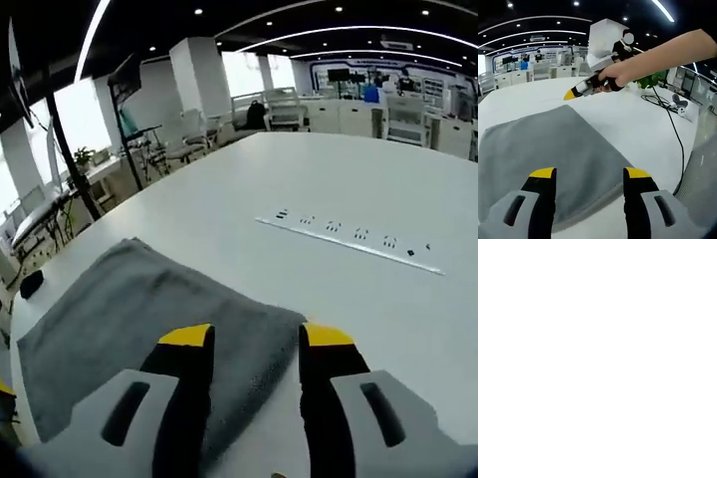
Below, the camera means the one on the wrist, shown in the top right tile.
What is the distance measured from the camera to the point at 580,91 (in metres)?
0.295

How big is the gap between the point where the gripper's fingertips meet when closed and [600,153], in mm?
122

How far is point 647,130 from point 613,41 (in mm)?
3455

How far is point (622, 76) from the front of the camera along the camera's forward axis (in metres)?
0.232

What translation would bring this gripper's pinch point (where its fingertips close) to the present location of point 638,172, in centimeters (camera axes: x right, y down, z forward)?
(4.8, 0.1, -3.0)

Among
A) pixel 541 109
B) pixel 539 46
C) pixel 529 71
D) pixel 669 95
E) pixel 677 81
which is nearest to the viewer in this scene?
pixel 541 109

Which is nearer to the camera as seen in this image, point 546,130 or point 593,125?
point 546,130

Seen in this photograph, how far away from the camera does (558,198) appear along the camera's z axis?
13.4 centimetres

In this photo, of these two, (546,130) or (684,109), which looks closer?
(546,130)

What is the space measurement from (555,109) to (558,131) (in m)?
0.143

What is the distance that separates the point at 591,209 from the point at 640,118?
380 millimetres

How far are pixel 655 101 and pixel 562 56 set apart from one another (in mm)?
3421

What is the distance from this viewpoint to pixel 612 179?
18.3 centimetres

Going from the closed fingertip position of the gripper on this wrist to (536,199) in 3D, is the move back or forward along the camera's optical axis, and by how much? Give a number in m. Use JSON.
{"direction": "back", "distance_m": 0.076}

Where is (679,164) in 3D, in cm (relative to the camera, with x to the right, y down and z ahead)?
(24.1, 12.8, 21.8)

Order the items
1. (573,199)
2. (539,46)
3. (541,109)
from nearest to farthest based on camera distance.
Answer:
(573,199), (541,109), (539,46)

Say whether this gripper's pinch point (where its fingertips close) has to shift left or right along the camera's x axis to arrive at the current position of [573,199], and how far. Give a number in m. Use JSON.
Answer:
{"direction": "left", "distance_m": 0.034}

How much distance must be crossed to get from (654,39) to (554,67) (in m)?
4.387

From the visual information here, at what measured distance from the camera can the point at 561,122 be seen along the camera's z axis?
1.082 feet

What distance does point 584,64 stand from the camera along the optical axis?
262.9cm

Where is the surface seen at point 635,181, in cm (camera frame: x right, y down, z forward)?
(3.4, 5.5, 7.8)

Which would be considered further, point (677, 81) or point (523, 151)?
point (677, 81)

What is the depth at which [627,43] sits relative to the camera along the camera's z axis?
55.15 inches

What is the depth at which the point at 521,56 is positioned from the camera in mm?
3817

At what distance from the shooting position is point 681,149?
271 mm

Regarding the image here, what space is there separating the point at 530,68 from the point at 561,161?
3.077 meters

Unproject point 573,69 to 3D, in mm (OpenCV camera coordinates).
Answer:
(-660, -1386, 2637)
